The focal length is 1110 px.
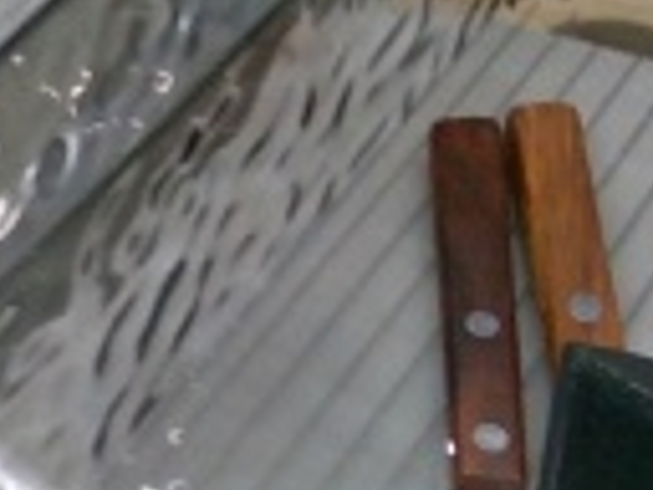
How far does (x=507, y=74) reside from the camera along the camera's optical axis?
310mm

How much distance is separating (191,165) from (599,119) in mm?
131

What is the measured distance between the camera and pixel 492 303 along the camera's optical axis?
245 millimetres

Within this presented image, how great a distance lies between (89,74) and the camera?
0.23 m

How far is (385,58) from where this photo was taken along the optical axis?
0.27 m

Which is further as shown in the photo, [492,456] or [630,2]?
[630,2]

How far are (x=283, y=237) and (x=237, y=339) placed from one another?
2.6 cm

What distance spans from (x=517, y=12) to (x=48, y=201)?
0.15 metres

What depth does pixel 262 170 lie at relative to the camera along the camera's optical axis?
0.761 ft

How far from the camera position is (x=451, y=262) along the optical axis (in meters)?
0.25

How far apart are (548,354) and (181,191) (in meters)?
0.09

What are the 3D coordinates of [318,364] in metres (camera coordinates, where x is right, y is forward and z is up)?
(-0.002, 0.246, -0.026)

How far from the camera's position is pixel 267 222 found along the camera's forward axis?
245 millimetres

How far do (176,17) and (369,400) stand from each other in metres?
0.09

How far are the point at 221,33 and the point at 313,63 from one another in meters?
0.05

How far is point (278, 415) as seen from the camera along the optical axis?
0.24 m

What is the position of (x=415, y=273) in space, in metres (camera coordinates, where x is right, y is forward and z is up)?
(0.018, 0.264, -0.007)

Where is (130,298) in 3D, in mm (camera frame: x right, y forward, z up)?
(-36, 203, -10)

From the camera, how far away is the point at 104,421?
215mm
